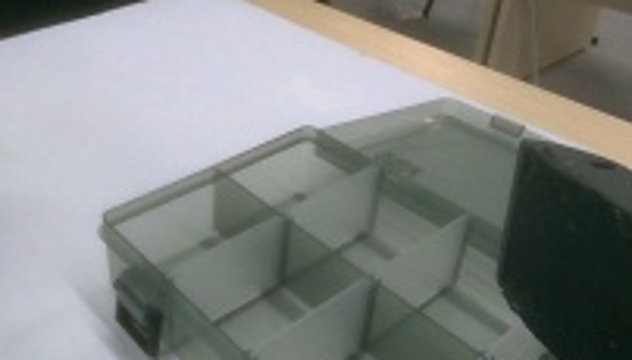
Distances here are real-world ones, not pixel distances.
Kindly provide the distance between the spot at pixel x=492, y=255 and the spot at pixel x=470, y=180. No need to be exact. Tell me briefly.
Close to 9 cm.
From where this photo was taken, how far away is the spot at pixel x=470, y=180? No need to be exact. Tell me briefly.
Depth: 40 cm.
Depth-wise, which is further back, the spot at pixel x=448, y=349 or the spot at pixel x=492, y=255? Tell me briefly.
Looks like the spot at pixel x=492, y=255.
